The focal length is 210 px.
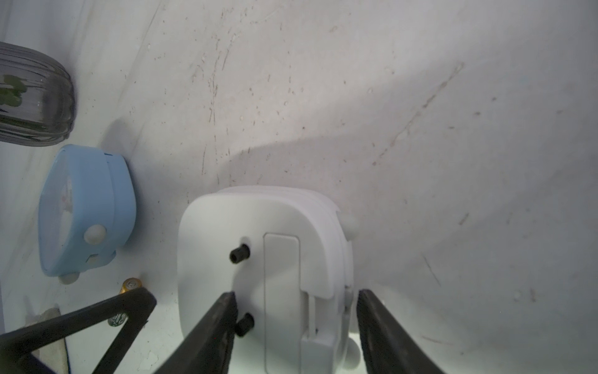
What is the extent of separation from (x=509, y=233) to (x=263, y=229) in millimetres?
102

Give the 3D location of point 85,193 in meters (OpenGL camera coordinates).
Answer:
(-0.160, -0.008, -0.159)

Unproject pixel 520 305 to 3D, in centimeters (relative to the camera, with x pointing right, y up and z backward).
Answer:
(9.1, -4.7, -8.5)

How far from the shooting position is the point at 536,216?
8.2cm

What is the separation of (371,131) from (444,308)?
0.276 ft

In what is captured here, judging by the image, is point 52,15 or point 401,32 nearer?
point 401,32

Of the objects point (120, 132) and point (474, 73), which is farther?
point (120, 132)

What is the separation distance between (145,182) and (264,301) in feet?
0.54

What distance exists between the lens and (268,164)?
133 millimetres

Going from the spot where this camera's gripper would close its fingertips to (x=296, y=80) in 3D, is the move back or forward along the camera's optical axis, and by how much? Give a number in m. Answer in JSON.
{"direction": "forward", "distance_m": 0.028}

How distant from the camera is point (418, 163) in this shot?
0.10 m

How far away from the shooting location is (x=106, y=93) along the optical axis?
0.714ft

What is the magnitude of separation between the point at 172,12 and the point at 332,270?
216 mm

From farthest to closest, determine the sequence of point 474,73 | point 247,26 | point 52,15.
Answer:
point 52,15
point 247,26
point 474,73

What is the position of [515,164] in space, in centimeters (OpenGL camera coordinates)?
(8.9, 0.7, -8.4)

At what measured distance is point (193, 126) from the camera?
0.533 ft

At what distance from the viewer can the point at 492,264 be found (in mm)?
88

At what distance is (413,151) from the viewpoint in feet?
0.33

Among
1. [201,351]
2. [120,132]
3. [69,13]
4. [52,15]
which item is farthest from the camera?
[52,15]

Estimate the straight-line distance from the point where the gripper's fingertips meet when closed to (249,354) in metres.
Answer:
0.03

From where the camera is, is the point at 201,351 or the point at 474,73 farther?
the point at 474,73

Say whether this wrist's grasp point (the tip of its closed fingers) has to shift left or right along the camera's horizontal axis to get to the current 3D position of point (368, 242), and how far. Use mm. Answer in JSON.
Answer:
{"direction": "right", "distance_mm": 38}

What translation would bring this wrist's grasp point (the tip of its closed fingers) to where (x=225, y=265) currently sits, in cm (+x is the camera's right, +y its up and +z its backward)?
(-3.4, 1.3, -0.6)

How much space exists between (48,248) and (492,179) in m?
0.32

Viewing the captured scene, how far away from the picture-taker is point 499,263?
8.7 cm

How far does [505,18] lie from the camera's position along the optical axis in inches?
3.31
